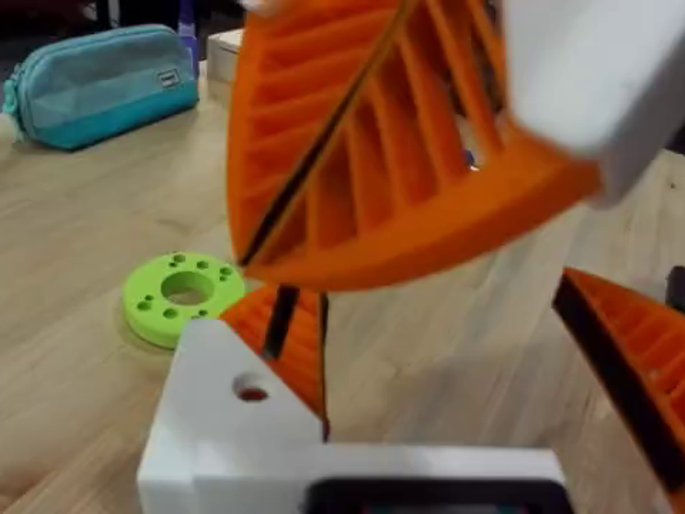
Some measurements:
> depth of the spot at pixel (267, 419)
~9.3 cm
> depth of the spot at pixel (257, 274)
~11.8 cm
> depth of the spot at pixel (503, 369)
~40.3 cm
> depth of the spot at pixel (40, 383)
~31.5 cm
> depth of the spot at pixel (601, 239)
~59.5 cm
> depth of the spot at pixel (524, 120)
~8.3 cm
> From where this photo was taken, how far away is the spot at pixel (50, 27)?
~258.9 cm
